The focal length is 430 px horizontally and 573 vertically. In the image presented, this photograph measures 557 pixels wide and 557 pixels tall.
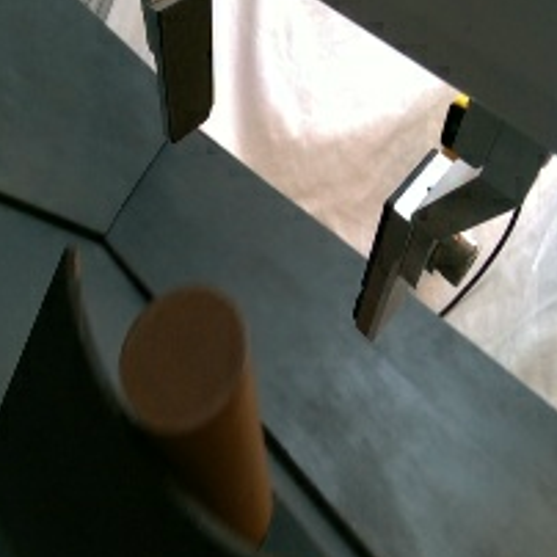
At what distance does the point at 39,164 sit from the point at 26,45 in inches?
3.52

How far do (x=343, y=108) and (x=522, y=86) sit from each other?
1.923 feet

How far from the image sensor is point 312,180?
0.631 meters

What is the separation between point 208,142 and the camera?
599 millimetres

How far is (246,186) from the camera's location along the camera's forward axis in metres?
0.541

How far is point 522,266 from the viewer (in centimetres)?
47.6

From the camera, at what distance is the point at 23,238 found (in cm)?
34.7

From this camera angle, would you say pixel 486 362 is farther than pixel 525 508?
Yes

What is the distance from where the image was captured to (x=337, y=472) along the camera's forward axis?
0.336m

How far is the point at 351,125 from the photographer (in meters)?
0.618

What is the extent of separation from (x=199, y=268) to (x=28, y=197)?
6.80 inches

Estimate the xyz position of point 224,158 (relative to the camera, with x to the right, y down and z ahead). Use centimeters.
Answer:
(-7.2, -12.0, 57.5)

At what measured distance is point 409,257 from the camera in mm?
115

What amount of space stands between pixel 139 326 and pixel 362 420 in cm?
26.7

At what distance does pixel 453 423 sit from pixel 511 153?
0.315m

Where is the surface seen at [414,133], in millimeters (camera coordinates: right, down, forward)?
(176, -141, 579)

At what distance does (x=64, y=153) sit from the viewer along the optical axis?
43.5cm

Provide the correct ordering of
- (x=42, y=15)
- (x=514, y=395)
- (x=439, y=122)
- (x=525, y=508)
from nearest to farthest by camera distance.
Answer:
(x=525, y=508) → (x=514, y=395) → (x=42, y=15) → (x=439, y=122)

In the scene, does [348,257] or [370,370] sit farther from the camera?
[348,257]

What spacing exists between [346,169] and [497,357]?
27.0 cm

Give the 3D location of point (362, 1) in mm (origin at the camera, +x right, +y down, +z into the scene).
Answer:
(16, -39, 83)

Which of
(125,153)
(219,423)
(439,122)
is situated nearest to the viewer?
(219,423)

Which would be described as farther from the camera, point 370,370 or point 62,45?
point 62,45
